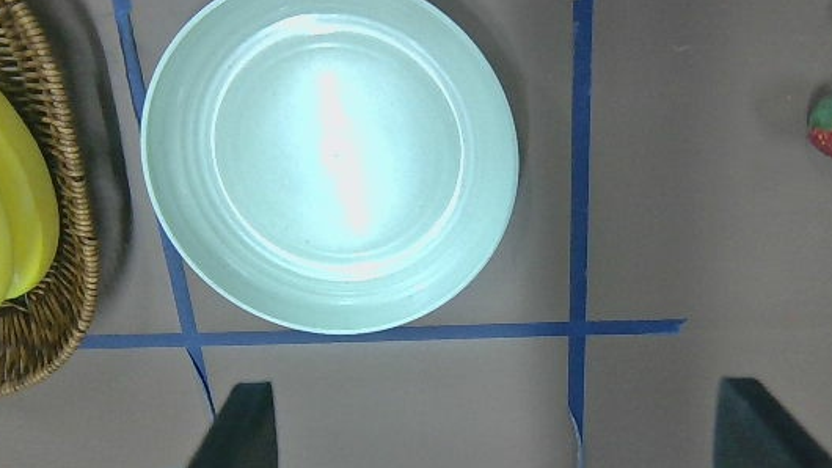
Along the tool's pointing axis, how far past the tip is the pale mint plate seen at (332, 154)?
~247mm

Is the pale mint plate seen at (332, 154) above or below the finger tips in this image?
above

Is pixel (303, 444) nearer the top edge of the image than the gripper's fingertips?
no

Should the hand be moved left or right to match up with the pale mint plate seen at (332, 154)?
left

